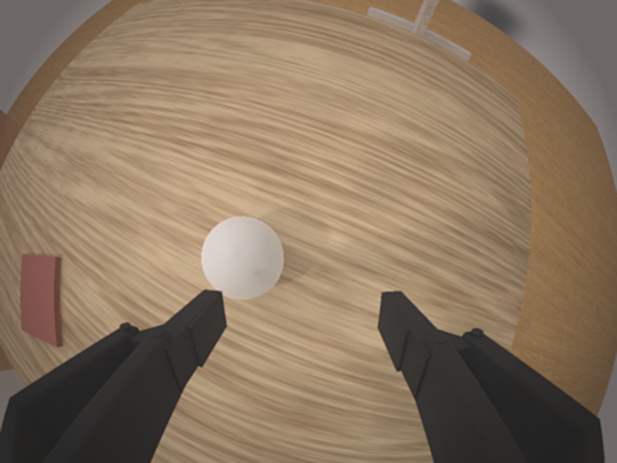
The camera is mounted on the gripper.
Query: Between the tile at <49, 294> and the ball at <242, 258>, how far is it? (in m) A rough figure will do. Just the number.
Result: 0.26
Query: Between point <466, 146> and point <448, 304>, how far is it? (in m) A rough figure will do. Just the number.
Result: 0.18
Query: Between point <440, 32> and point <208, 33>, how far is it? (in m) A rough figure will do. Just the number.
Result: 2.47
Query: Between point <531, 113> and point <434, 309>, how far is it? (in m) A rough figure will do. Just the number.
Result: 2.58
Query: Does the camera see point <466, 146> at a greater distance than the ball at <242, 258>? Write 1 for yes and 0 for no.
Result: 1
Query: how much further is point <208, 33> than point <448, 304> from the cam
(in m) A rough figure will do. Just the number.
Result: 0.07
